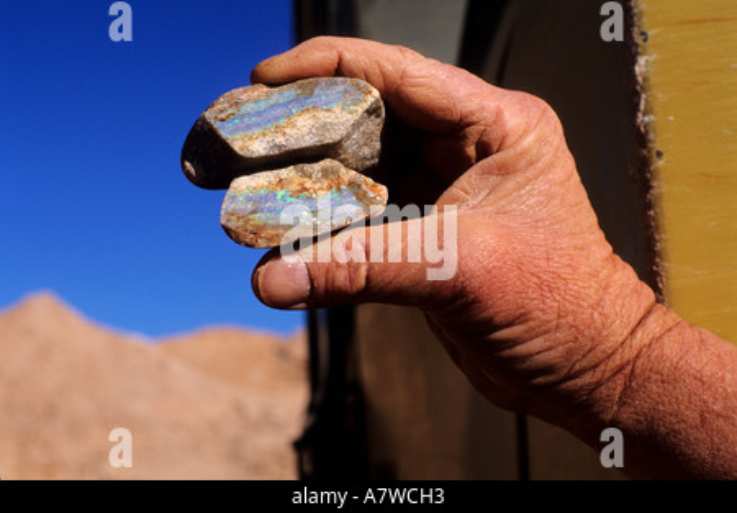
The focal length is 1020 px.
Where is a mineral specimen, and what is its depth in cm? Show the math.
Location: (290, 158)
Opposite edges: (187, 176), (379, 143)
Span in pixels = √((379 − 187)² + (176 − 143)²) = 195 px
Physical span ≈ 6.0 cm
Distance = focal length × physical span ÷ span in pixels = 1020 × 6.0 ÷ 195 = 31.4 cm
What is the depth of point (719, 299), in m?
0.349
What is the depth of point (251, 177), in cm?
31.5
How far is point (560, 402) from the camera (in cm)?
33.5
